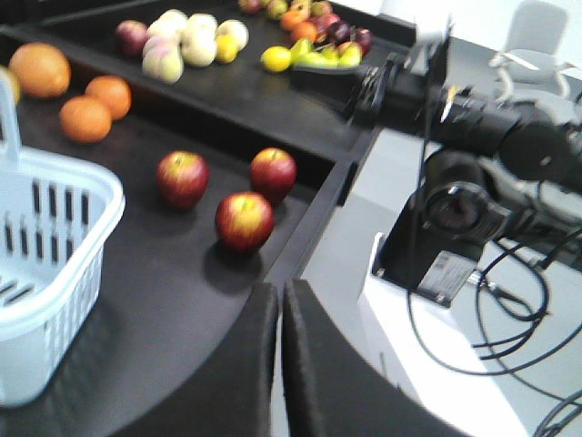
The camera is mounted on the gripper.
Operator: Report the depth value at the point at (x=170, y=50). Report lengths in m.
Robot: Roughly 0.967 metres.
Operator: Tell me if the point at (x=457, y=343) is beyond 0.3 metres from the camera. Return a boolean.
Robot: true
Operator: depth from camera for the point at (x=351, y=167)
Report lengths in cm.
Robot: About 75.7 centimetres from the camera.
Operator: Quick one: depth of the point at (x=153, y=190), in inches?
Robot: Its depth is about 27.2 inches.
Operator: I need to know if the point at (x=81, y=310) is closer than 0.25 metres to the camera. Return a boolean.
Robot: false
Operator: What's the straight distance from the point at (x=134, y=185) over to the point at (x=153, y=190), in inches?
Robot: Roughly 1.2 inches.
